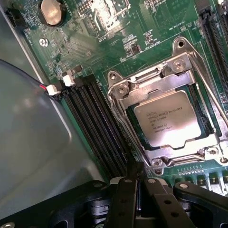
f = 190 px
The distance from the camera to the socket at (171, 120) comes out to 142 millimeters.
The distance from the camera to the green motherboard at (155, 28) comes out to 130 millimeters.
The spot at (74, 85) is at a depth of 155 millimeters.
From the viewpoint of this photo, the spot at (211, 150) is 140 millimeters away.
